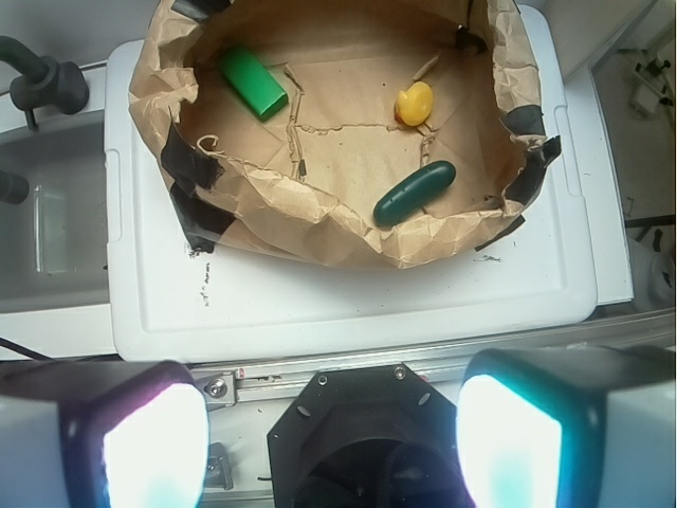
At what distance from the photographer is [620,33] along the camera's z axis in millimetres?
222

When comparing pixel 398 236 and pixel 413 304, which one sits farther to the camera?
pixel 413 304

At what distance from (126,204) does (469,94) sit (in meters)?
0.315

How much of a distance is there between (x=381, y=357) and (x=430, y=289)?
68 mm

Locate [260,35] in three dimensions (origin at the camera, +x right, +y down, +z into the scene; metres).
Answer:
(-0.053, -0.194, 0.293)

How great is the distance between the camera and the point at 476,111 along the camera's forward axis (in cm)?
29.4

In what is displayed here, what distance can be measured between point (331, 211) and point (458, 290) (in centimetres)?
15.8

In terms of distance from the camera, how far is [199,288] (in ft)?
0.960

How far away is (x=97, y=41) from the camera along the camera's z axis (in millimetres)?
310

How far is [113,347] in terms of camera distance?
294 millimetres

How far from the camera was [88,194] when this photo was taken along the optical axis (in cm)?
30.8

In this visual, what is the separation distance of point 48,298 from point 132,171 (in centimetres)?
13.9

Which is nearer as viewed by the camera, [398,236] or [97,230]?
[398,236]

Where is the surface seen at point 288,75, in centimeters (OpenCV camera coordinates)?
(-3.0, -16.3, 30.6)

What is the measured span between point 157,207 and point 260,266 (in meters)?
0.105

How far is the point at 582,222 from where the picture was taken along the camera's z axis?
0.948 feet

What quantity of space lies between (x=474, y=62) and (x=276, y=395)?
0.327m

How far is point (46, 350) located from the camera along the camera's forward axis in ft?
0.969

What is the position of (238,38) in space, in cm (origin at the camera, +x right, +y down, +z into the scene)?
(-7.1, -18.9, 28.9)

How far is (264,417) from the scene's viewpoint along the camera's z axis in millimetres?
281
